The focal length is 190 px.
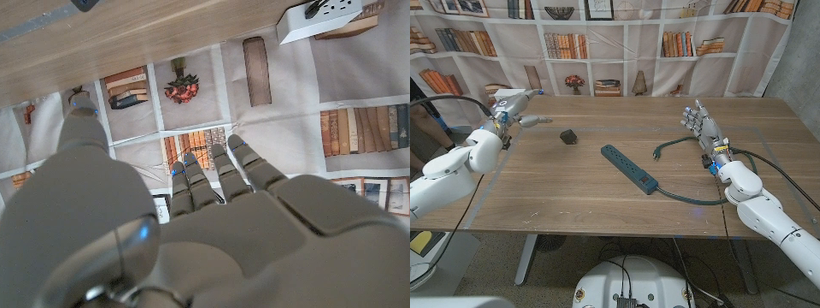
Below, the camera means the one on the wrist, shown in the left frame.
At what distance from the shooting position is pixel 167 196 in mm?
566

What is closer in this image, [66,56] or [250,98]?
[66,56]

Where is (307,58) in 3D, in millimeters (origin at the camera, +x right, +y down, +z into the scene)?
(251, -219, 519)

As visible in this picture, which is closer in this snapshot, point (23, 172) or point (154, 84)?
point (154, 84)

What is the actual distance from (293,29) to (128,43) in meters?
0.360

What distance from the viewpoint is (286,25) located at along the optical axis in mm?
461

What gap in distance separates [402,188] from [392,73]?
0.844 ft

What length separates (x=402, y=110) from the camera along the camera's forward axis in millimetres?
520

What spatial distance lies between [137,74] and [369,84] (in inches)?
23.40

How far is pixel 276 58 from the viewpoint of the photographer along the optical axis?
20.42 inches

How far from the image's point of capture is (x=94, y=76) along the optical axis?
1.668 ft

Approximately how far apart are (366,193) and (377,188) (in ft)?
0.084

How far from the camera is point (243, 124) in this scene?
518mm

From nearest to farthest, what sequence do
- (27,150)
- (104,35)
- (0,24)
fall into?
(0,24)
(104,35)
(27,150)

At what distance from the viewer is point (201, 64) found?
0.516 m

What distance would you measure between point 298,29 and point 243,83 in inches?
5.79

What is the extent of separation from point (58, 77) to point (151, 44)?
0.264 m

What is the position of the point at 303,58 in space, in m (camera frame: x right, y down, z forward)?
(0.243, -0.219, 0.518)

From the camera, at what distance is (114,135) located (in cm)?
55.6

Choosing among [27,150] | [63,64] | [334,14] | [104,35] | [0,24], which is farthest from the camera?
[27,150]

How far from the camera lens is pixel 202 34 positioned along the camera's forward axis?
45.1cm

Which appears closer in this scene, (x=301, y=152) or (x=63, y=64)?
(x=63, y=64)

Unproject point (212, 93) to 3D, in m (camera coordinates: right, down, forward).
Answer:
(0.018, -0.147, 0.517)
